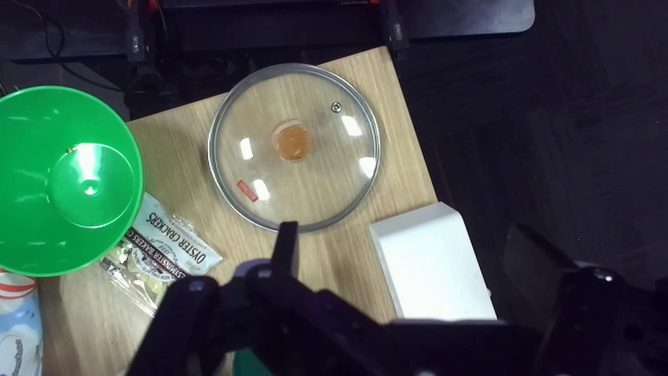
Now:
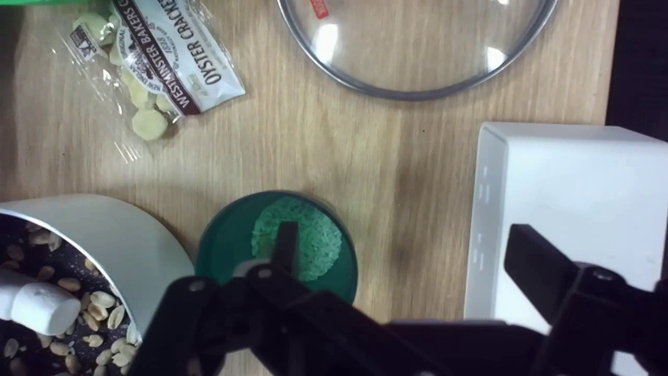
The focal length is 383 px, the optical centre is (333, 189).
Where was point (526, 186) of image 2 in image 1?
[399, 260]
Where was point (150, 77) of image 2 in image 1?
[161, 272]
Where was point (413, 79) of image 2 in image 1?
[321, 213]
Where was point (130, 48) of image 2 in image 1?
[143, 259]
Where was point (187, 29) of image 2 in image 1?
[175, 234]
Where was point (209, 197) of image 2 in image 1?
hidden
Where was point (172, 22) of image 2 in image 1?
[164, 233]
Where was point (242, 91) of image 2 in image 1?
[220, 257]
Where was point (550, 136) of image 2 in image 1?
[401, 227]
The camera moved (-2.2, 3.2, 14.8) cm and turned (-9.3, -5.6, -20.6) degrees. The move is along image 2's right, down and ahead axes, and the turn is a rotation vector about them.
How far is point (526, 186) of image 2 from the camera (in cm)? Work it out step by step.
Same point in image 1: (399, 260)
Lens distortion: small
Without the rotation = (399, 260) rotated by (9.3, 5.6, 20.6) degrees = (417, 224)
Shift in x = 417 - 526 = -109 px
Pixels from centre = 417 - 333 = 84 px
Depth = (focal length * move right - pixels from centre * move ahead) / shift = (383 * (-2.2) - 84 * 14.8) / (-109) = (-842.6 - 1243.2) / (-109) = -2085.8 / (-109) = 19.1 cm
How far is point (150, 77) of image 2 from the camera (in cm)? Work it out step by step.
Same point in image 1: (161, 272)
Lens distortion: small
Without the rotation = (161, 272) rotated by (9.3, 5.6, 20.6) degrees = (199, 152)
Shift in y = 152 - 77 = 75 px
Pixels from centre = 152 - 189 = -37 px
Depth = (focal length * move down - pixels from centre * move ahead) / shift = (383 * 3.2 - (-37) * 14.8) / 75 = (1225.6 - (-547.6)) / 75 = 1773.2 / 75 = 23.6 cm
